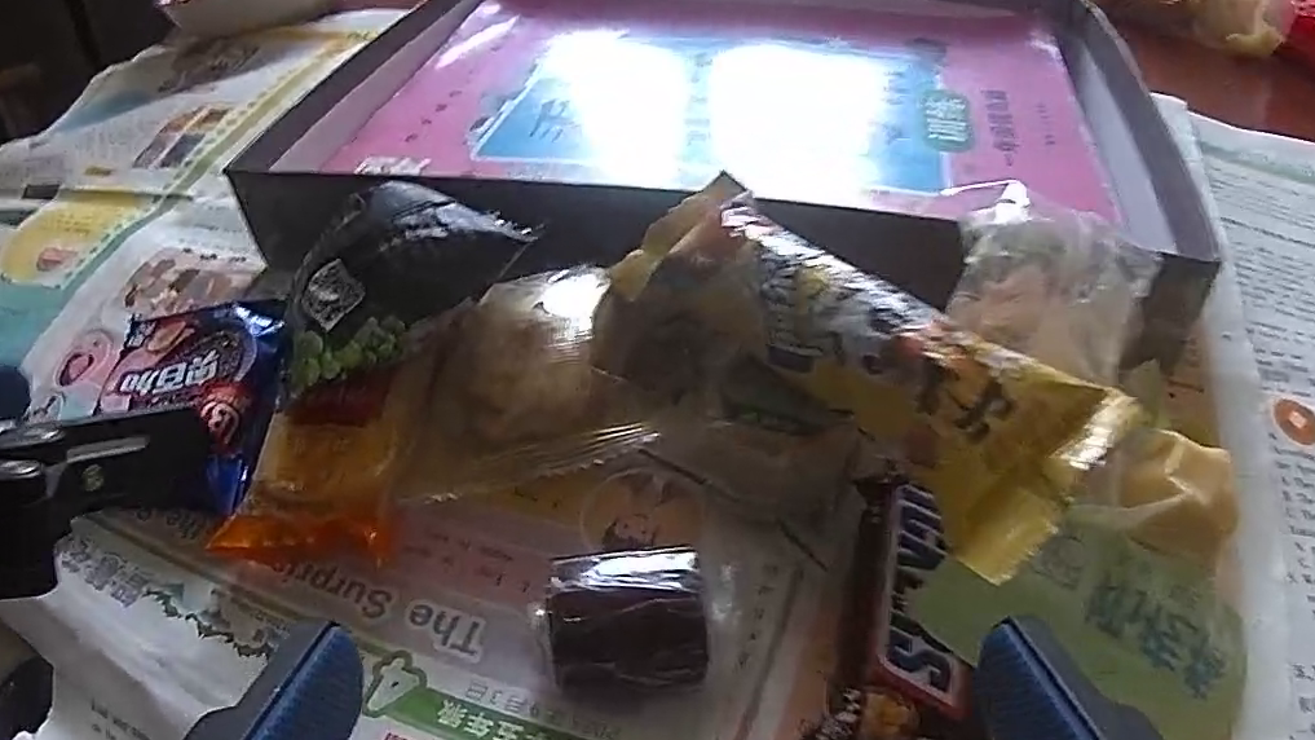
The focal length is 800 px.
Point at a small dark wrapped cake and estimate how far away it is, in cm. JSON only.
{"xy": [626, 616], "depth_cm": 13.5}
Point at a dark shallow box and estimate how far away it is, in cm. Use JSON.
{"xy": [1174, 216], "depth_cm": 20.3}
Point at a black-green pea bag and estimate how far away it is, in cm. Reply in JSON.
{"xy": [387, 286], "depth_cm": 16.7}
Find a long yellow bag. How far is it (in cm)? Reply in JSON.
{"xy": [891, 377], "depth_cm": 13.3}
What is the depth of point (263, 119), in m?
0.336
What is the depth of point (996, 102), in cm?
28.2
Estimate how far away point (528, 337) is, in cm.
17.3
